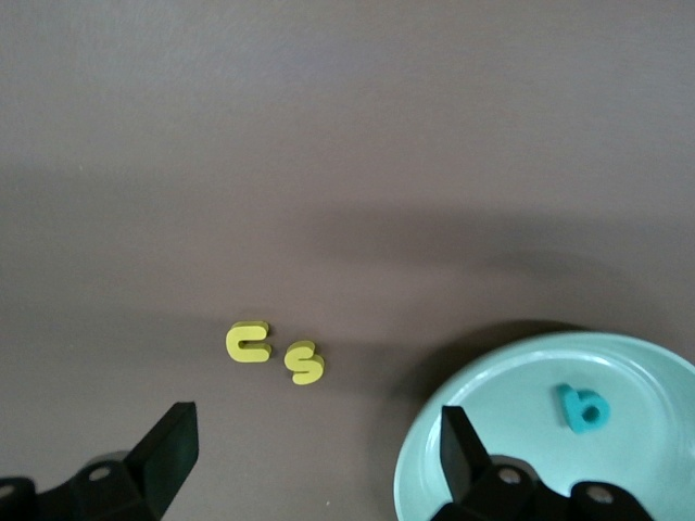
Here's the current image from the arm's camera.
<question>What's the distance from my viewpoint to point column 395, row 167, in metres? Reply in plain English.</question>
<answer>Measured from the camera, point column 395, row 167 is 0.220 metres away.</answer>
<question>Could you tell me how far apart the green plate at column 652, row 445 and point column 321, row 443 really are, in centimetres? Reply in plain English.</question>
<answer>Going straight from the green plate at column 652, row 445 to point column 321, row 443 covers 20.8 centimetres.</answer>
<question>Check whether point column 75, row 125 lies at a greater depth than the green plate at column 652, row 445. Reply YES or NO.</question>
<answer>NO</answer>
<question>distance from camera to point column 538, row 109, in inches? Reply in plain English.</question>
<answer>Seen from the camera, point column 538, row 109 lies at a depth of 8.3 inches.</answer>
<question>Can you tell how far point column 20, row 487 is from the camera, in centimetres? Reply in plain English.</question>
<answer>From where the picture was taken, point column 20, row 487 is about 10.1 centimetres away.</answer>
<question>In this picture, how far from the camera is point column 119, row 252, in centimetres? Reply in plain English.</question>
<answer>Relative to the camera, point column 119, row 252 sits at a depth of 23.4 centimetres.</answer>
